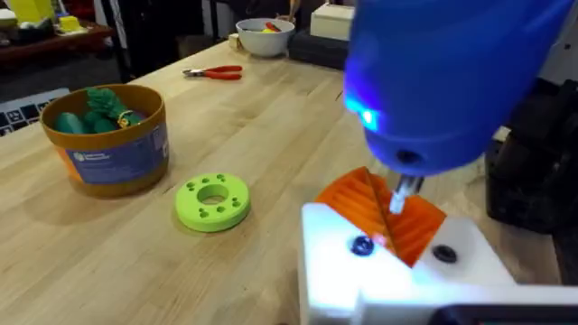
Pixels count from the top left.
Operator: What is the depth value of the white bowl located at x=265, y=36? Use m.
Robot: 0.804 m
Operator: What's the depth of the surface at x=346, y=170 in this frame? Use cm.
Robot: 47.8 cm
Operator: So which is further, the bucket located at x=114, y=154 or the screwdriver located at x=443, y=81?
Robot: the bucket
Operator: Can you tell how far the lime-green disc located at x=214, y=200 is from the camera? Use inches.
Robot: 16.2 in
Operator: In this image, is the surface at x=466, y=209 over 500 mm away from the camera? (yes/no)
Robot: no
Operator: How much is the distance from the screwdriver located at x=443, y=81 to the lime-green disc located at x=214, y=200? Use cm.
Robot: 37.1 cm
